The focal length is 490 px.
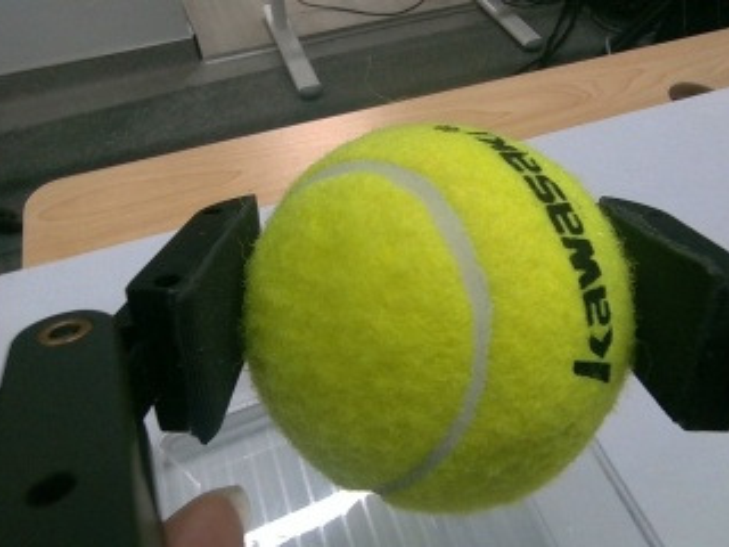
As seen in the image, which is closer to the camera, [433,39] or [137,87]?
[137,87]

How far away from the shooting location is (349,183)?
0.081 meters

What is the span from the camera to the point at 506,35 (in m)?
1.713

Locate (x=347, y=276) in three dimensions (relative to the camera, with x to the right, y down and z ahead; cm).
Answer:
(-0.2, 0.1, 7.6)

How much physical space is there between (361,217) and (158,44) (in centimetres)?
185.1

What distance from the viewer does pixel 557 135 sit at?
364mm

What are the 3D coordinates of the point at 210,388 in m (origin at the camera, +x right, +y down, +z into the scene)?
(-0.025, 0.019, 0.083)

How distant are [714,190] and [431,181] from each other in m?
0.348

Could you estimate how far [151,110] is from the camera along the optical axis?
142.9cm

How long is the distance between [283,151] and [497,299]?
340 mm

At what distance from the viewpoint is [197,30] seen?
167.3 centimetres

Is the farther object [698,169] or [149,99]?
[149,99]

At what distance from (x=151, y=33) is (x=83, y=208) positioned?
5.028 ft

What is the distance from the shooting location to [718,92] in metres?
0.401

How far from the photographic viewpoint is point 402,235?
7.4cm

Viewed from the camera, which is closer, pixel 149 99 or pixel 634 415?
pixel 634 415

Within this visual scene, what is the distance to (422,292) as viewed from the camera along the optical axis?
2.83 inches

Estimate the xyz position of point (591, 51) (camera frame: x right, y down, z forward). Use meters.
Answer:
(0.787, -0.770, 1.655)

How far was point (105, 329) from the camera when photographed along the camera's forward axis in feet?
0.248

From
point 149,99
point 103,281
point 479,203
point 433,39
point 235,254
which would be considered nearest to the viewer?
point 479,203

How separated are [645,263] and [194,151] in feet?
1.190

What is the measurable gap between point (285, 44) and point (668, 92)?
54.32 inches

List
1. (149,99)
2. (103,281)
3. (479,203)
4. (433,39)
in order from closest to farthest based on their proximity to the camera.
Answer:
1. (479,203)
2. (103,281)
3. (149,99)
4. (433,39)
